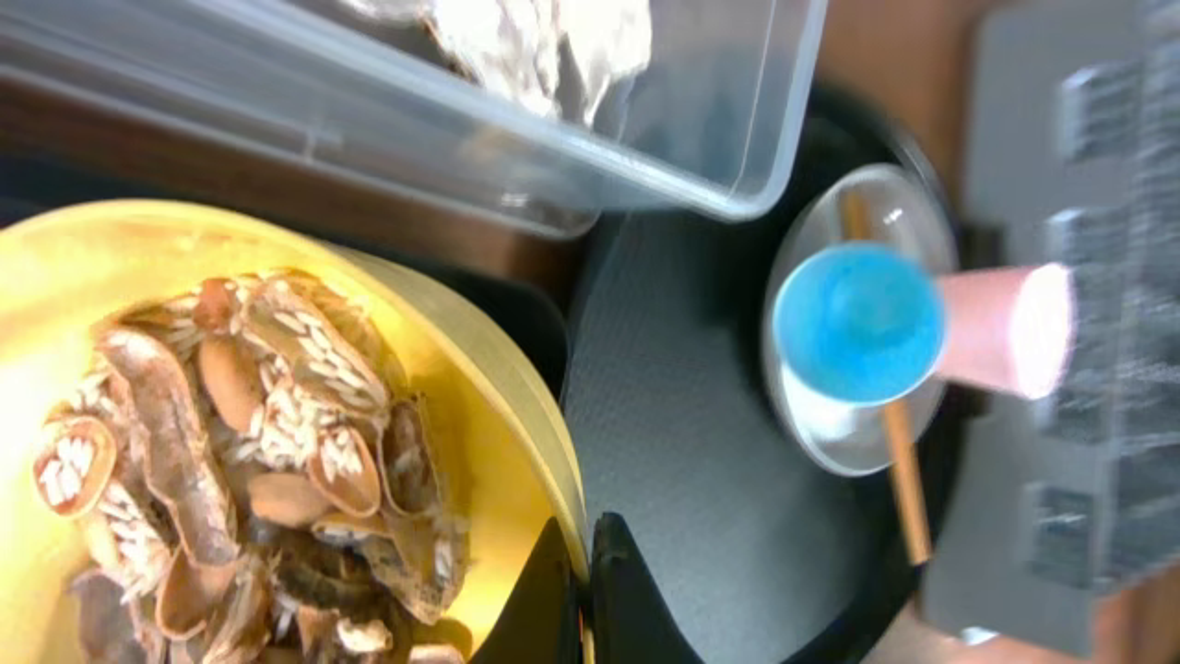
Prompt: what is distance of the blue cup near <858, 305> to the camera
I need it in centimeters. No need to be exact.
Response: 28 centimeters

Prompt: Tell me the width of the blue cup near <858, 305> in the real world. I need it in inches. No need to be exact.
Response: 3 inches

